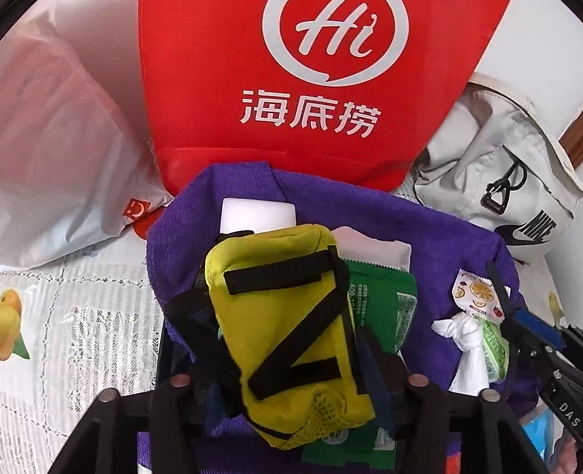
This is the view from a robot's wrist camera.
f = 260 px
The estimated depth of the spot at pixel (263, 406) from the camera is 8.8 cm.
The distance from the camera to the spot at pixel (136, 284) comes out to 16.2 cm.
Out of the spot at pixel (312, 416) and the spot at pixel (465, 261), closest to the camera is the spot at pixel (312, 416).
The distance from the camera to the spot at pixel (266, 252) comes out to 11.5 cm.
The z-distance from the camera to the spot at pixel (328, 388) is 9.2 cm.
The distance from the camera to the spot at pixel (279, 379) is 9.3 cm.
